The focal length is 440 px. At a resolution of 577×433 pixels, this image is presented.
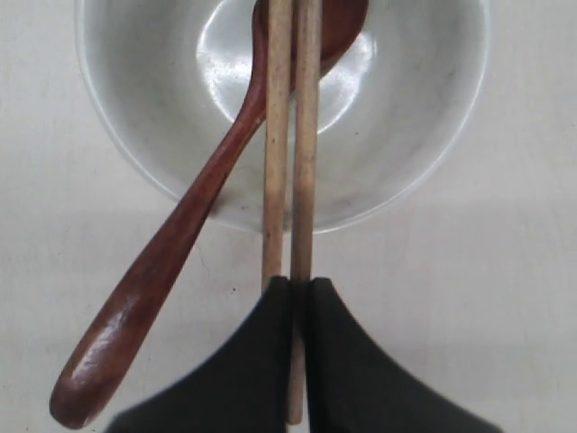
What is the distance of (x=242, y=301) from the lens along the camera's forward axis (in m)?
0.203

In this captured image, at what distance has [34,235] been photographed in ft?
0.643

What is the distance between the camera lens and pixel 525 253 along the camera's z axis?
206 millimetres

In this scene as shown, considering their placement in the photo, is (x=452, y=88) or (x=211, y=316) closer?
(x=452, y=88)

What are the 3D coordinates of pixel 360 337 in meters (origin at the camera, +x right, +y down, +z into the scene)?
(0.014, 0.027, 0.086)

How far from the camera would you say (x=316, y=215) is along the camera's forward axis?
150mm

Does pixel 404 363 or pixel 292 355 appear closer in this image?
pixel 292 355

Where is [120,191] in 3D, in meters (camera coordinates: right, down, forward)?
(-0.073, -0.003, 0.195)

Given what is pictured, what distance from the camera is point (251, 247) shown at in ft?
0.657

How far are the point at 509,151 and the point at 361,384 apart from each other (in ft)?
0.547

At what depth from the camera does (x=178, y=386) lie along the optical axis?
0.066 meters

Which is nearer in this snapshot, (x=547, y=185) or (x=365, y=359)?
(x=365, y=359)

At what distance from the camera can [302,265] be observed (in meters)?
0.116

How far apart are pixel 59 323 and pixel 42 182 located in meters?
0.063

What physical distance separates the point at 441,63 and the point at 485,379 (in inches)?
5.91

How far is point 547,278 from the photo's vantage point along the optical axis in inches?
8.19

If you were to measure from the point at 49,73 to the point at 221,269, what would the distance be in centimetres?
11.0

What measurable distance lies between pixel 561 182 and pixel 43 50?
0.761 ft

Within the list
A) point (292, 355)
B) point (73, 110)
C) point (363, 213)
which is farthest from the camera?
point (73, 110)

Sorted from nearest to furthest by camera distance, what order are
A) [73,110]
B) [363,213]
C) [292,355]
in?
[292,355], [363,213], [73,110]

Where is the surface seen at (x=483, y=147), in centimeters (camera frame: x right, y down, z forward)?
(8.7, -2.3, 20.0)

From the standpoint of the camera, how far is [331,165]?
0.596ft

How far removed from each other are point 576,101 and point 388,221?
0.098 meters
